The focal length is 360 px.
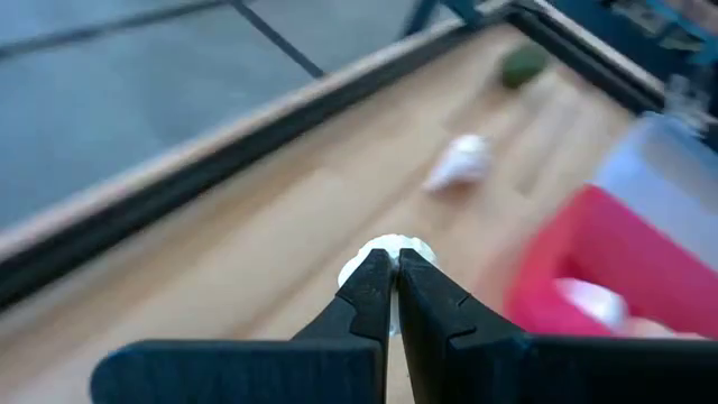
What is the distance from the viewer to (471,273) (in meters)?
0.290

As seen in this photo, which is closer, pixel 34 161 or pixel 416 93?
pixel 416 93

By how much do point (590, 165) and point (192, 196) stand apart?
432mm

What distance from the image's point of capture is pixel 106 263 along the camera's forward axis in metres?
0.212

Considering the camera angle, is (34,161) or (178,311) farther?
(34,161)

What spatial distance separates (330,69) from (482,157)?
1.615m

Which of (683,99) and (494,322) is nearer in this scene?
(494,322)

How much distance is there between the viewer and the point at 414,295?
0.076 meters

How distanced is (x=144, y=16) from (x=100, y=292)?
1827mm

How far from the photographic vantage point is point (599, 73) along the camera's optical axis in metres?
0.549

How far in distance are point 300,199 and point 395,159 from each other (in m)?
0.102

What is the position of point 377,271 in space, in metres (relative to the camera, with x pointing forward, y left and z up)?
(0.087, -0.004, -0.016)

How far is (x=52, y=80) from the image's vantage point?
1260mm

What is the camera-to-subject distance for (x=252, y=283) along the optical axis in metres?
0.232

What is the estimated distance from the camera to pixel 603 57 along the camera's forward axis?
580 mm

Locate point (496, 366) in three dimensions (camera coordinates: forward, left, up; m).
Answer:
(0.043, -0.016, -0.019)

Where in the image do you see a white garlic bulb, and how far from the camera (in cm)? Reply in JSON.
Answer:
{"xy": [387, 247], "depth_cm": 10.7}

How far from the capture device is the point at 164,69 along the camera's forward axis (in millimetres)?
1453
